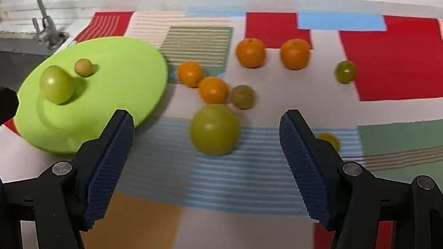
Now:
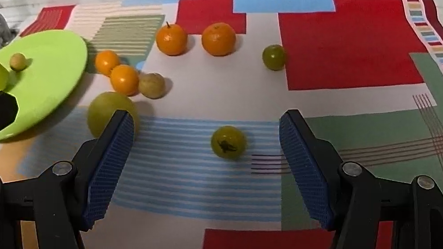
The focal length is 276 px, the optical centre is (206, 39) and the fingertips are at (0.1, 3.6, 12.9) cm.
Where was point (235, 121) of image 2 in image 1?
[320, 129]
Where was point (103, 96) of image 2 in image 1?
[209, 108]
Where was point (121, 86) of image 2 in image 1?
[212, 97]
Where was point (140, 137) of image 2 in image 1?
[238, 146]
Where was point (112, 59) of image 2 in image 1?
[196, 70]
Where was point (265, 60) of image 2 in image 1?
[337, 74]
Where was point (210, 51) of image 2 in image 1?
[288, 65]
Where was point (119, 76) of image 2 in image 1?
[210, 88]
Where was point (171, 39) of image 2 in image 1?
[253, 52]
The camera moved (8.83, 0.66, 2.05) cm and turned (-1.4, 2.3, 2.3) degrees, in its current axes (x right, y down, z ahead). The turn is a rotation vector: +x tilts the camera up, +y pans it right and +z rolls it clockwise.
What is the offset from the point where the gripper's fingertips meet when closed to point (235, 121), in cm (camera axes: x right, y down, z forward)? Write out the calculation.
Same point in image 1: (320, 129)
Lens distortion: too large to triangulate
Depth by eye ~ 25.4 cm
Right of the camera ~ 2.8 cm
Down from the camera ~ 7.8 cm
From the fingertips = (right, down, depth) - fingertips = (2.8, 7.8, 25.4) - (0.1, 3.6, 12.9) = (2.7, 4.2, 12.5) cm
Between the fingers? no
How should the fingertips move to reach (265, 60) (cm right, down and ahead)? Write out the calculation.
Same point in image 1: (337, 74)
Lens distortion: too large to triangulate
Depth by eye ~ 30.5 cm
Right of the camera = (x - centre x) * depth / focal length = (265 - 206) * 30.5 / 276 = 6.5 cm
Down from the camera = (y - centre y) * depth / focal length = (60 - 39) * 30.5 / 276 = 2.3 cm
From the fingertips = (right, down, depth) - fingertips = (6.5, 2.3, 30.5) - (0.1, 3.6, 12.9) = (6.4, -1.3, 17.6) cm
Between the fingers? no
